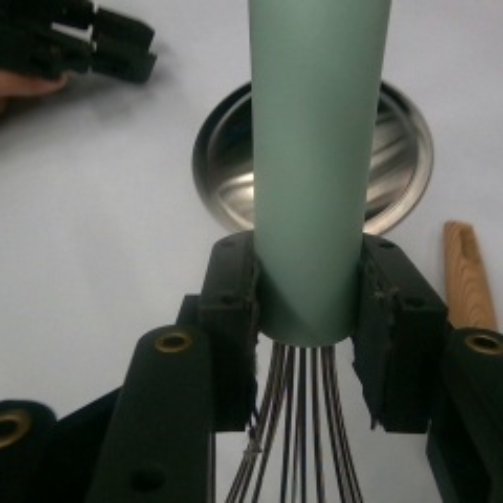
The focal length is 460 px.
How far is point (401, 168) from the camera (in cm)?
26.7
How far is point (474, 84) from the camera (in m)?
0.295
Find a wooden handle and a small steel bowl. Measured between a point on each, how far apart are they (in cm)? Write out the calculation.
Wooden handle: pixel (468, 298), depth ≈ 20.8 cm
Small steel bowl: pixel (401, 164), depth ≈ 26.8 cm
Difference in the image plane ≈ 7.4 cm
Depth difference = 26.8 − 20.8 = 6.0 cm
Distance = √(difference in the image plane² + depth difference²) = √(7.4² + 6.0²) = 9.5 cm
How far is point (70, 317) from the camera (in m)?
0.252
